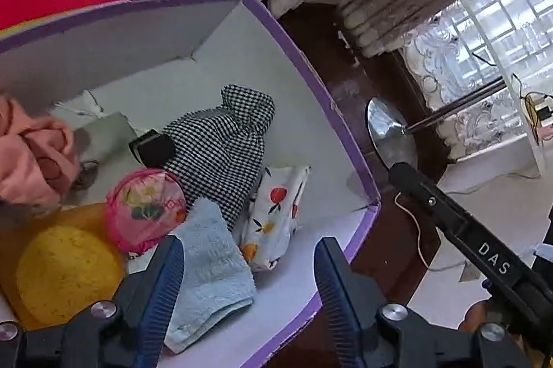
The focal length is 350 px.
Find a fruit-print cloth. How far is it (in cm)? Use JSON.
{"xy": [275, 215], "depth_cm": 32.0}
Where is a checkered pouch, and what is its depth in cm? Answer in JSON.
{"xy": [219, 147], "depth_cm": 31.0}
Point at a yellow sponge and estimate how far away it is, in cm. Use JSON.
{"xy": [68, 271], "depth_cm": 21.0}
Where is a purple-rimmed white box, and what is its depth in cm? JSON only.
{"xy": [276, 63], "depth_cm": 32.7}
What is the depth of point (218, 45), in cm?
35.2
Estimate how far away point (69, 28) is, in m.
0.19
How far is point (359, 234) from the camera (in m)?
0.28
